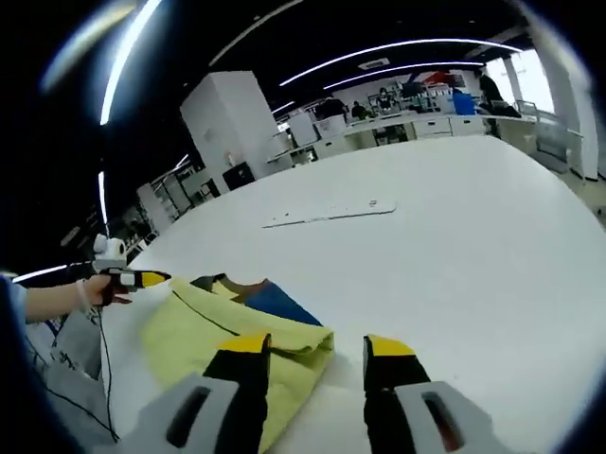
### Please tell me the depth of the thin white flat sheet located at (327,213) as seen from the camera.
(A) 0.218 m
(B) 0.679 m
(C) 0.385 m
(C)

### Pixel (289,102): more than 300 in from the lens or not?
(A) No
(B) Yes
(A)

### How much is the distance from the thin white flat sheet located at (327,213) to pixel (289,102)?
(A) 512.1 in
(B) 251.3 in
(B)

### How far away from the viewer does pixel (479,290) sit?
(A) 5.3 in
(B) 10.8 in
(A)

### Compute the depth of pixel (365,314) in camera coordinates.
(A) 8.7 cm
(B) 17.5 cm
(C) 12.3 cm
(B)

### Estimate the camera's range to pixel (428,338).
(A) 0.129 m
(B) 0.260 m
(A)

